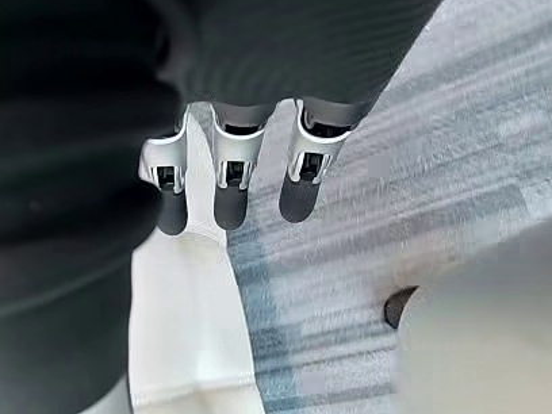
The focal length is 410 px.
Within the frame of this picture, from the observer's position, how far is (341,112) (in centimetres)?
11.3

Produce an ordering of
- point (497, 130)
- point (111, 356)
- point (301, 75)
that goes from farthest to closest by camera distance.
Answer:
point (497, 130), point (301, 75), point (111, 356)

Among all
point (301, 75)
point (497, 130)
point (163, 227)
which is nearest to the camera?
point (301, 75)

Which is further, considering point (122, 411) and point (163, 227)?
point (163, 227)

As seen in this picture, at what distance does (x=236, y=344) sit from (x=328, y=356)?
0.481 ft

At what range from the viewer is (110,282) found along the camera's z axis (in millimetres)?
61

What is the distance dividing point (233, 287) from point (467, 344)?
0.453 m

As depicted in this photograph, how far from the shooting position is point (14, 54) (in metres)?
0.043

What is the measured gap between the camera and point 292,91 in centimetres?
9.0

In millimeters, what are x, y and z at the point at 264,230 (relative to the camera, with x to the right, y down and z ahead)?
(-19, 40, 674)

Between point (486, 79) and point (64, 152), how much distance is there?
2.203 feet

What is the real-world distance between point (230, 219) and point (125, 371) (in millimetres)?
118

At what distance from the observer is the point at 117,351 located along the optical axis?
6.4 centimetres

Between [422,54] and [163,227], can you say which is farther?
[422,54]

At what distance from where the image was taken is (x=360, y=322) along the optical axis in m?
0.602

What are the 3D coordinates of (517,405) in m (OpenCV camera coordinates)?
(0.086, 0.072, 0.157)

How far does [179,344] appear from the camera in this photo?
41.9cm

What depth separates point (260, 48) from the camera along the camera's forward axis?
7.5 cm

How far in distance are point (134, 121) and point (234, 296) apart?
1.823 feet

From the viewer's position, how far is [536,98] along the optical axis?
23.82 inches

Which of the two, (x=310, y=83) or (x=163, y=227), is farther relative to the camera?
(x=163, y=227)

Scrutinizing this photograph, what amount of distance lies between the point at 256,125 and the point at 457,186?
0.526 meters

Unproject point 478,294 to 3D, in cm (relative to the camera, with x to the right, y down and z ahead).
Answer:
(8.2, 3.7, 18.3)
